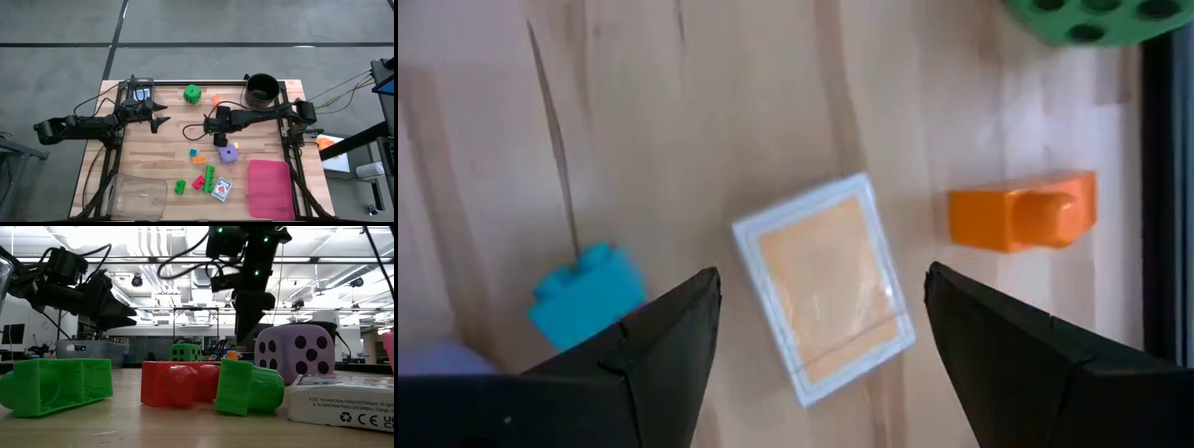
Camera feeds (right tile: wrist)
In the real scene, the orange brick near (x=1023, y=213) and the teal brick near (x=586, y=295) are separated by seven inches, point to point.
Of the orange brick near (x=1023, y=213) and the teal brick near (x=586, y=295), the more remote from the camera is the orange brick.
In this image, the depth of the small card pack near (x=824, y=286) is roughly seven inches.
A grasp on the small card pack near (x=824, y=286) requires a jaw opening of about three inches.
